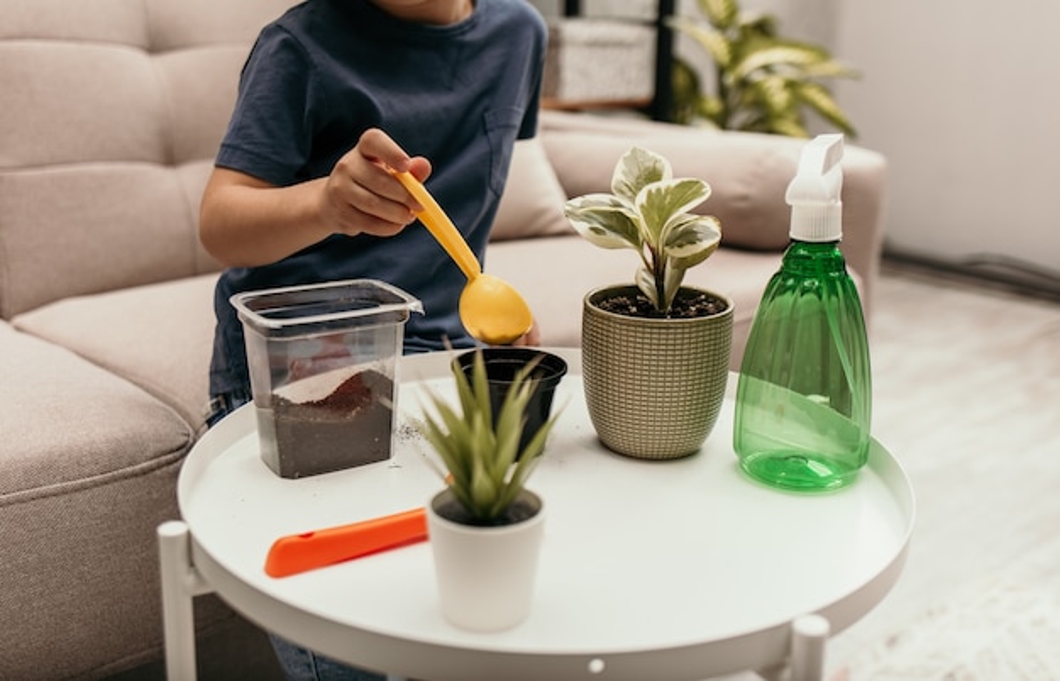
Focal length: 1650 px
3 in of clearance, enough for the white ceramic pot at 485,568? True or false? true
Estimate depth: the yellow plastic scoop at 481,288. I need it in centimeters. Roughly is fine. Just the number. 128
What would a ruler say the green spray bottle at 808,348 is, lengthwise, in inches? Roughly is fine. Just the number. 10
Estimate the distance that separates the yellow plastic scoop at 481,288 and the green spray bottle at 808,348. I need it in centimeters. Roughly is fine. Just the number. 26
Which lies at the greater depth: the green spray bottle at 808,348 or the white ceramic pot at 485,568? green spray bottle
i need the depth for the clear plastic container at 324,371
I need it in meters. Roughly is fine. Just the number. 1.23
